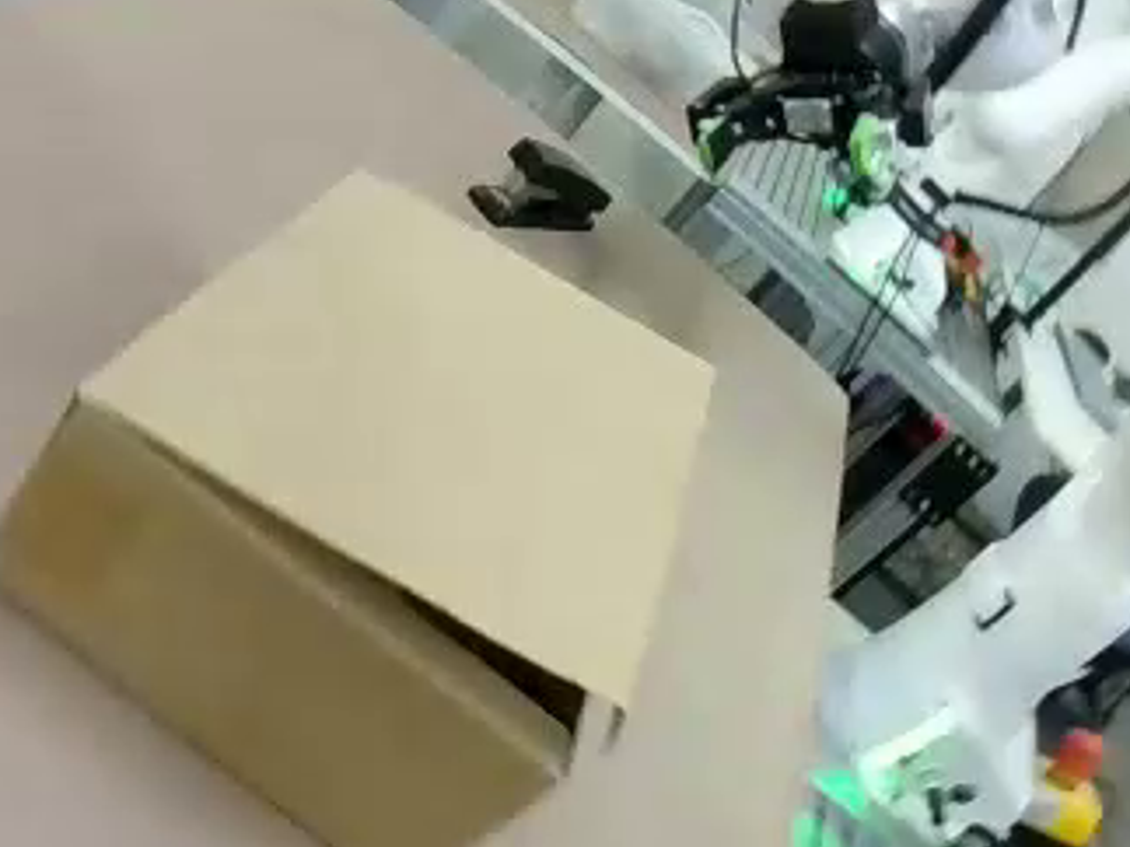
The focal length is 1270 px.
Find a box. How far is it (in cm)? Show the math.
Position in the image: (355, 519)
Edge pixels: (147, 332), (631, 690)
Apparent size = sqrt((631 - 147)^2 + (690 - 332)^2) = 602 px
True size: about 18.1 cm
Distance from the camera = focal length * true size / apparent size = 1270 * 18.1 / 602 = 38.2 cm
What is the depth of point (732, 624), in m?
0.655
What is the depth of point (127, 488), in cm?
35.8
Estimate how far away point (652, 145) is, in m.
1.757
